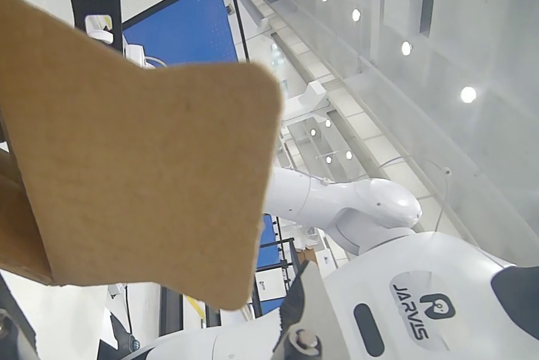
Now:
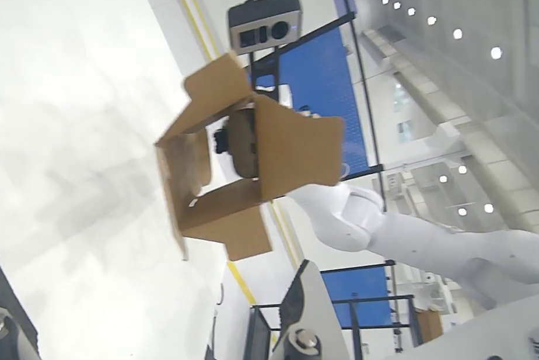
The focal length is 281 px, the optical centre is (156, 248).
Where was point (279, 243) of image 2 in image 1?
hidden
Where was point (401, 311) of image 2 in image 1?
[286, 250]
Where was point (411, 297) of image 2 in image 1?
[292, 239]
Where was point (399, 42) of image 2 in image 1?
[276, 3]
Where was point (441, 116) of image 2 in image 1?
[310, 75]
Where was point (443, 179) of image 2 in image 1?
[312, 132]
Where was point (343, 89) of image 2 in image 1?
[226, 48]
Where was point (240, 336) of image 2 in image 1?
[154, 299]
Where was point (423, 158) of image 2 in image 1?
[297, 114]
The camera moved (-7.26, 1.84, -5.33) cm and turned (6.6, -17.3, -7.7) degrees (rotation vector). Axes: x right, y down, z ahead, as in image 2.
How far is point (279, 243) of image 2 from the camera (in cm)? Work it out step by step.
Match in image 1: hidden, so can't triangulate
Depth by eye ≈ 328.5 cm
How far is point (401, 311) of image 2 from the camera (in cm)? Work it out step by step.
Match in image 1: (286, 250)
Lens distortion: too large to triangulate
Depth by eye ≈ 287.4 cm
